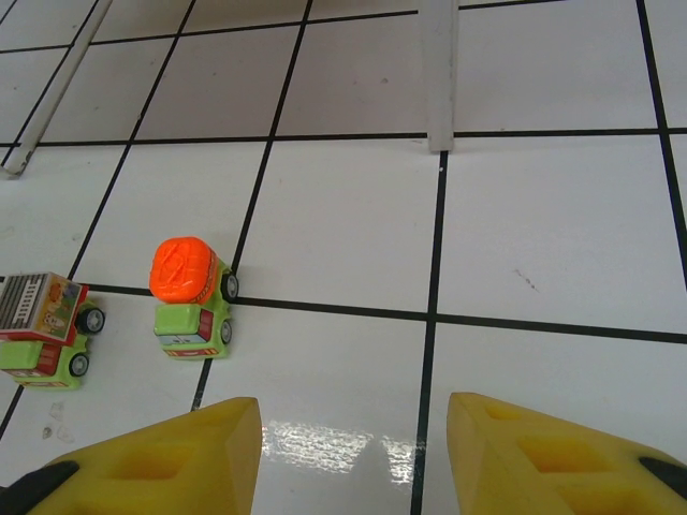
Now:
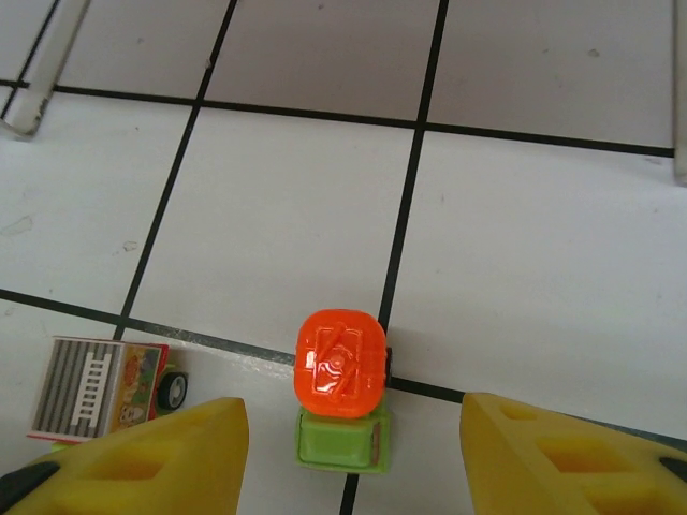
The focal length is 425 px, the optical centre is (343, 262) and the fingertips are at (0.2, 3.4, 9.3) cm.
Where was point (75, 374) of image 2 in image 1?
[18, 294]
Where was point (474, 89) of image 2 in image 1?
[307, 111]
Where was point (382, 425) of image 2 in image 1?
[214, 316]
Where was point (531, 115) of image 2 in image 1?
[342, 122]
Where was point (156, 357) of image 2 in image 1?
[77, 291]
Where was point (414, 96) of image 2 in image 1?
[269, 120]
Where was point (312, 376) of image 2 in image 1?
[159, 275]
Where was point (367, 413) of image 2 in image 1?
[195, 299]
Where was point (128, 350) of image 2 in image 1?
[53, 277]
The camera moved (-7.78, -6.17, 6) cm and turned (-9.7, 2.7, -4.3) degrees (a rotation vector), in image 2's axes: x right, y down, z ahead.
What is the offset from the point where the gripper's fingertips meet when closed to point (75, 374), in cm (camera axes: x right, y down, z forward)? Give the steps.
Match in image 1: (18, 294)
Lens distortion: small
Corrected for the turn = (18, 294) rotated by (9.7, -2.7, 4.3) degrees = (-16, 195)
Shift in y = 195 − 374 = -179 px
Pixels from centre = 195 − 262 = -67 px
Depth = (focal length × move down − pixels from centre × move ahead) ÷ shift = (425 × (-6.17) − (-67) × 6) ÷ (-179) = (-2622.25 − (-402)) ÷ (-179) = -2220.25 ÷ (-179) = 12.4 cm
Right of the camera = (x − centre x) × depth ÷ focal length = (75 − 343) × 12.4 ÷ 425 = -7.8 cm
Down from the camera = (y − centre y) × depth ÷ focal length = (374 − 262) × 12.4 ÷ 425 = 3.3 cm
Offset = (right, down, depth) − fingertips = (-7.8, 3.3, 12.4) − (0.2, 3.4, 9.3) = (-8.0, -0.1, 3.1) cm
Is that point where the fingertips would close? no
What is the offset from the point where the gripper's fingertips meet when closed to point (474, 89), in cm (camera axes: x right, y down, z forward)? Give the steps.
Match in image 1: (307, 111)
Lens distortion: small
Corrected for the turn = (307, 111) rotated by (9.7, -2.7, 4.3) degrees = (298, 20)
Shift in x = 298 − 474 = -176 px
Pixels from centre = 298 − 343 = -45 px
Depth = (focal length × move right − pixels from centre × move ahead) ÷ shift = (425 × (-7.78) − (-45) × 6) ÷ (-176) = (-3306.5 − (-270)) ÷ (-176) = -3036.5 ÷ (-176) = 17.3 cm
Right of the camera = (x − centre x) × depth ÷ focal length = (474 − 343) × 17.3 ÷ 425 = 5.3 cm
Down from the camera = (y − centre y) × depth ÷ focal length = (89 − 262) × 17.3 ÷ 425 = -7.0 cm
Offset = (right, down, depth) − fingertips = (5.3, -7.0, 17.3) − (0.2, 3.4, 9.3) = (5.1, -10.4, 8.0) cm
Is that point where the fingertips would close? no
